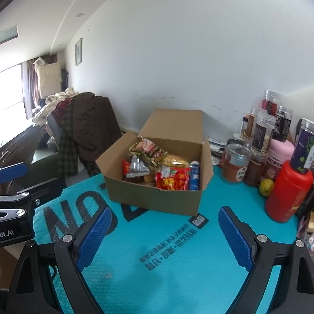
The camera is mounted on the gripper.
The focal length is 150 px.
estimated depth of the blue-and-white tube at column 195, row 177: 0.410 m.
the point at column 252, row 131 or the point at column 135, row 216 farther away: The point at column 252, row 131.
the point at column 151, row 125 depth estimate: 0.579 m.
